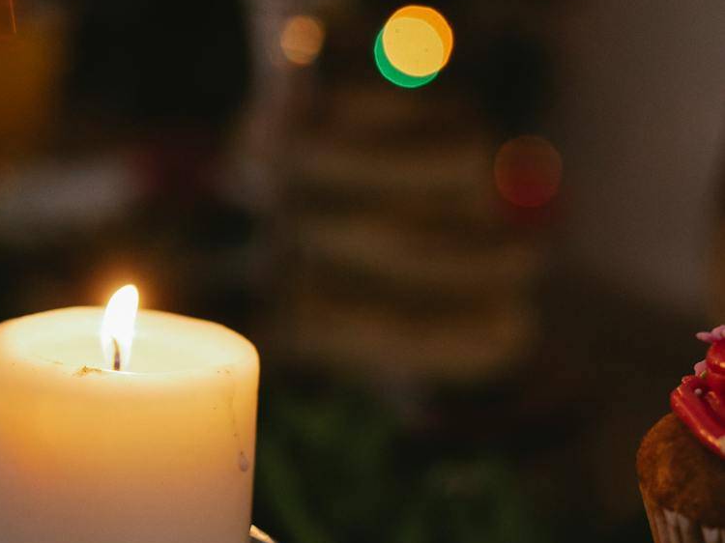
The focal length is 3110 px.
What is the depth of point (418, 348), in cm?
128.2
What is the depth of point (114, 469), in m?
0.731
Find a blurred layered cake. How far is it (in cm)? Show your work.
Location: (405, 245)
Edges: (350, 83), (449, 380)
Apparent size = √((449 - 350)² + (380 - 83)²) = 313 px
Actual size ≈ 13.1 cm
Depth = focal length · actual size / apparent size = 3110 · 13.1 / 313 = 130.2 cm
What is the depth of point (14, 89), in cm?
158.6
